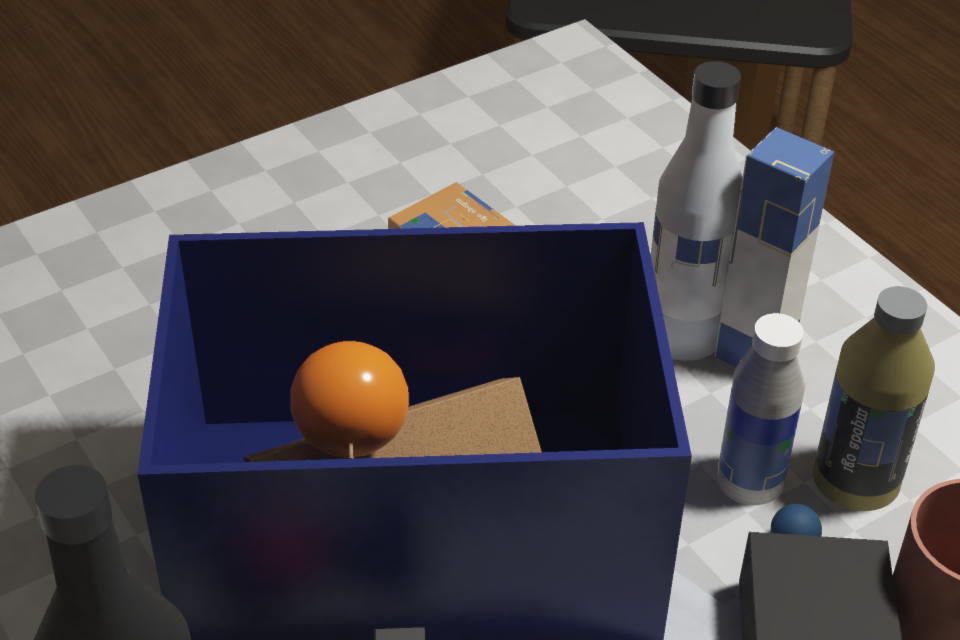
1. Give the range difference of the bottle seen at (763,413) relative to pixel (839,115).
about -1654 millimeters
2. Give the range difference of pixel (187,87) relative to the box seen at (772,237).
about 1627 millimeters
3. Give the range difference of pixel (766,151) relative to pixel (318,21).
about -1804 millimeters
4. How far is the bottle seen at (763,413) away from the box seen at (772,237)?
about 132 millimeters
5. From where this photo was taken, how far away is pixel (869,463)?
about 1040 millimeters
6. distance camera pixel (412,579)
about 936 millimeters
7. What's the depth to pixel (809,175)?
about 1036 millimeters
